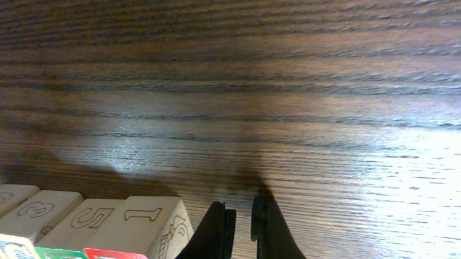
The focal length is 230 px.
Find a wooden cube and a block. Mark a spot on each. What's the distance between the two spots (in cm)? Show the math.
Wooden cube: at (61, 244), depth ~ 9.7 cm
Block: at (148, 231), depth ~ 9.2 cm
Gap in the image plane ~ 3.9 cm
Depth gap = 9.7 - 9.2 = 0.5 cm
Total distance = sqrt(gap in the image plane**2 + depth gap**2) = sqrt(3.9**2 + 0.5**2) = 3.9 cm
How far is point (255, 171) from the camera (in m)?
0.092
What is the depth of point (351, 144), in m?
0.078
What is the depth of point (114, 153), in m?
0.106
